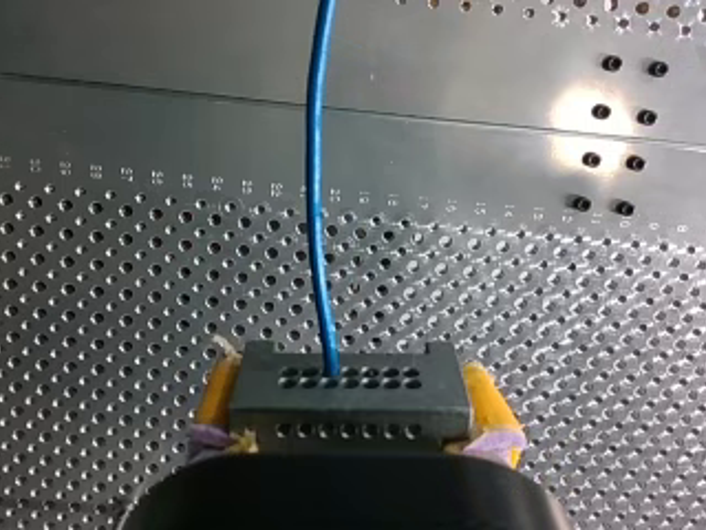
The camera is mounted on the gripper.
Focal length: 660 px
Straight-line distance, the point at <462, 89> to the point at <581, 151>? Report lengths in centimeters.
approx. 9.0 cm
What distance separates the point at <645, 188> from the camera? Report lengths in centimeters.
approx. 45.5 cm
I need the actual distance from the point at <371, 290> to the point at <58, 226>, not the on-screen one. Report lengths in centimeters.
approx. 21.9 cm
More than 60 cm between the camera and the point at <674, 237>?
no
Looking at this photo, what's the depth of the point at <462, 89>? Report lengths in centimeters.
approx. 43.3 cm
In this picture, how far from the camera is the point at <603, 467>? Report lengths in centimeters.
approx. 51.6 cm
